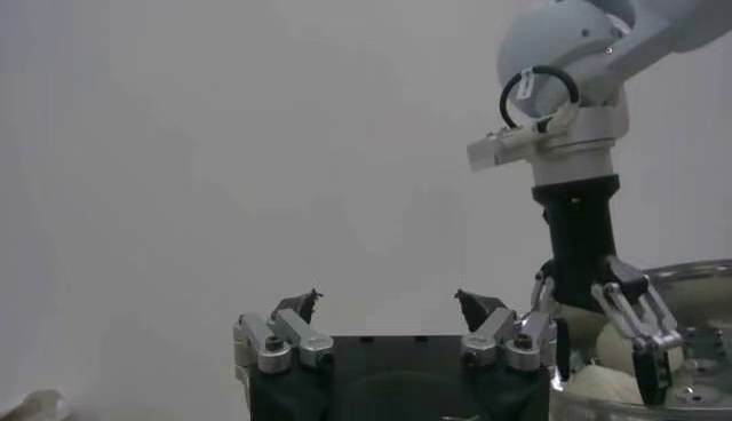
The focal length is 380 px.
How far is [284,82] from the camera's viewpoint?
60.8cm

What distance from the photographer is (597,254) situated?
0.305 m

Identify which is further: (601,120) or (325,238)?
(325,238)

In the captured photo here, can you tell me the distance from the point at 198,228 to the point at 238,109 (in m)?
0.201

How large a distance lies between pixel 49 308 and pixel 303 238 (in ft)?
1.346

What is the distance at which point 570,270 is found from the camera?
315 millimetres

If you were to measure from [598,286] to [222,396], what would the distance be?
581mm

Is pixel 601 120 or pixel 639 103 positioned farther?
pixel 639 103

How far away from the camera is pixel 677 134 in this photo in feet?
2.157

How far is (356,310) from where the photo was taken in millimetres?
626

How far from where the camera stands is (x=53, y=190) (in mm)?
582

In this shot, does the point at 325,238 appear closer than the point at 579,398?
No

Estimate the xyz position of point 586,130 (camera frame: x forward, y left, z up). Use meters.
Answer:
(0.298, -0.174, 0.064)

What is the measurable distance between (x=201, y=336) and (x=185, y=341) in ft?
0.086

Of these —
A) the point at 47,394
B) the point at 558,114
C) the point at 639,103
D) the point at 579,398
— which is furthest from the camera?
the point at 639,103

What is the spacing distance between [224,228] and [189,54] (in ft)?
0.926

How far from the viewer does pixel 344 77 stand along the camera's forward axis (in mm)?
615

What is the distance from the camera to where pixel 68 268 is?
1.923 feet

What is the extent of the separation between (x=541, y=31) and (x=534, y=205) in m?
0.397

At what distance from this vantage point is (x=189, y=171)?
59.8cm

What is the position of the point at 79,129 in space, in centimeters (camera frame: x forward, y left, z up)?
(58.4, 45.2, 12.9)

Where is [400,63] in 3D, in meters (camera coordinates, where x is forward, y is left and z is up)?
(0.622, -0.055, 0.246)

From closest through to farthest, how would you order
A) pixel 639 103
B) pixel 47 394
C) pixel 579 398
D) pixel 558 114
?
pixel 579 398, pixel 558 114, pixel 47 394, pixel 639 103
